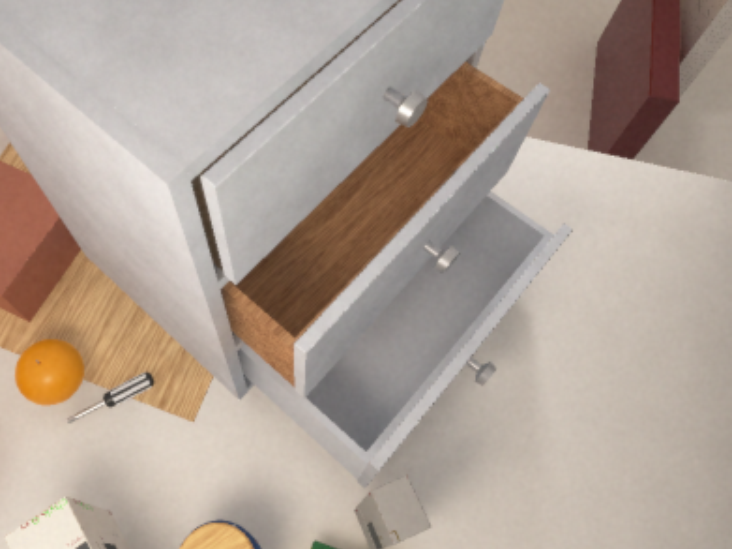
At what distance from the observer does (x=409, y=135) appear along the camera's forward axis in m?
0.748

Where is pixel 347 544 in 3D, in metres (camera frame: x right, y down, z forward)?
(-0.022, 0.292, 0.737)

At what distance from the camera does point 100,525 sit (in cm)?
64.0

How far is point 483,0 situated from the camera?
529 millimetres

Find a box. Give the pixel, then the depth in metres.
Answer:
[392,514], 0.572 metres

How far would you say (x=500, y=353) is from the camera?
843 mm

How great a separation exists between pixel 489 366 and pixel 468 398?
0.102m

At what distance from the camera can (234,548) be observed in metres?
0.615

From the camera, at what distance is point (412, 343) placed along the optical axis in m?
0.816

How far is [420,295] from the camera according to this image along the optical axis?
84.3 cm

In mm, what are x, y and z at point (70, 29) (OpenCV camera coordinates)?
(-179, -148, 377)

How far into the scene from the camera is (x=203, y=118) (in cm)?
35.9
